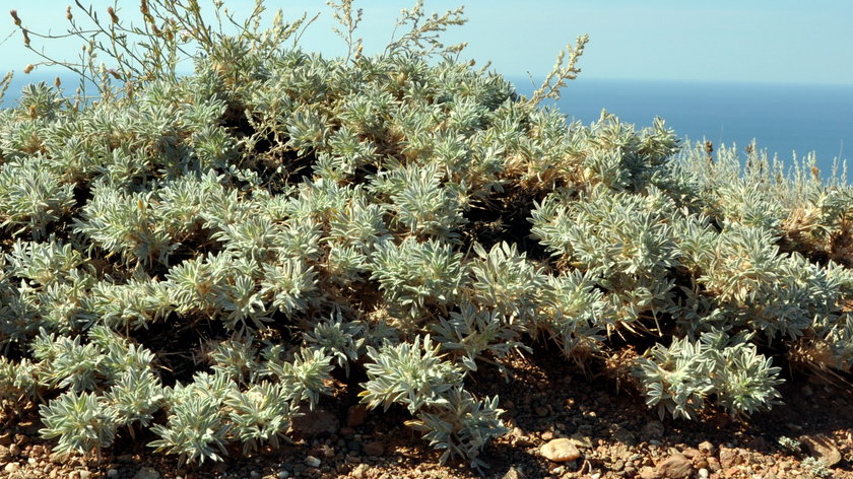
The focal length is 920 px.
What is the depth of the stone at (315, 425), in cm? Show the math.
Edge pixels: (290, 426), (339, 420)
Real span: about 16.3 cm
Apparent span = sqrt((339 - 290)^2 + (426 - 420)^2) = 49 px
Depth = focal length * real span / apparent span = 920 * 16.3 / 49 = 306.0 cm
